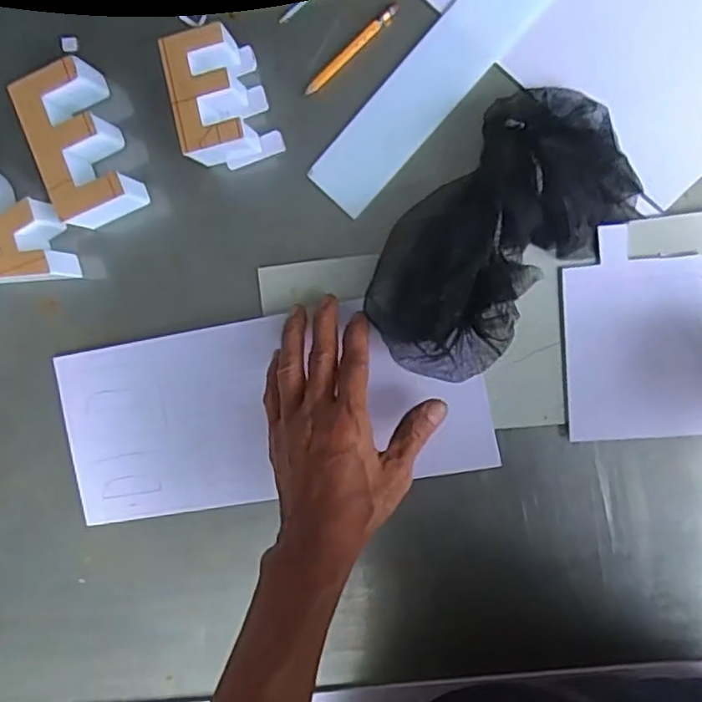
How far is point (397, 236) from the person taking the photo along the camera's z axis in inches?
17.73

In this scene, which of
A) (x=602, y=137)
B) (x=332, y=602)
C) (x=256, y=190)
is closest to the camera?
(x=332, y=602)

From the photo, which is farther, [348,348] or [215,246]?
[215,246]

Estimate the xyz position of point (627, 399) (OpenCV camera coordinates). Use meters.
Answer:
(0.197, 0.035, 0.461)

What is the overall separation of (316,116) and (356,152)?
41mm

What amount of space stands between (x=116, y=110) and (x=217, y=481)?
0.320 meters

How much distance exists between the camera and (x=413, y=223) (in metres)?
0.448

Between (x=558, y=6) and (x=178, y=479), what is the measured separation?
1.474 ft

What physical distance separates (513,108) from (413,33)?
3.77 inches

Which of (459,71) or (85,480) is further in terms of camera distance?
(85,480)

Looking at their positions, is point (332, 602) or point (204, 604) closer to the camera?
point (332, 602)

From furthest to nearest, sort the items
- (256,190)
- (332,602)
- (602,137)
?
1. (256,190)
2. (602,137)
3. (332,602)

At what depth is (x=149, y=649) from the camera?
21.09 inches

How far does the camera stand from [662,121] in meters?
0.454

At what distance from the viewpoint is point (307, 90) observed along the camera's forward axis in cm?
48.6

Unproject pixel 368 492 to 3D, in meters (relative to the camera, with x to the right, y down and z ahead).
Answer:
(0.011, 0.089, 0.408)

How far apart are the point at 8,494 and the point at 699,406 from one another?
0.548 metres

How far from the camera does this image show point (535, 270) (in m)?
0.458

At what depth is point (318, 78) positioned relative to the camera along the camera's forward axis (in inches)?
19.05

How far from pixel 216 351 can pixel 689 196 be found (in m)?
0.358

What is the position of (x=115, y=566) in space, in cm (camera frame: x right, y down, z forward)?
(-19.7, 18.0, 54.3)

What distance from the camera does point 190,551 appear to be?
1.764 feet

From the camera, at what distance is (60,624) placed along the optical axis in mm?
550
